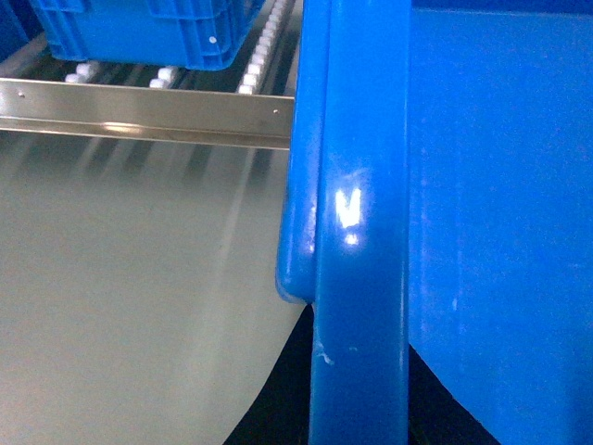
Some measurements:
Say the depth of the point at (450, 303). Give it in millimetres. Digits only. 209
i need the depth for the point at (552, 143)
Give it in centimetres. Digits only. 22.8
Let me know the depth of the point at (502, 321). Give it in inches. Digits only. 8.2
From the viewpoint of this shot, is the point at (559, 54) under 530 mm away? yes
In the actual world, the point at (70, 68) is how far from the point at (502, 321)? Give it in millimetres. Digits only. 823
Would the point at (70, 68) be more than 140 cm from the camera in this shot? no
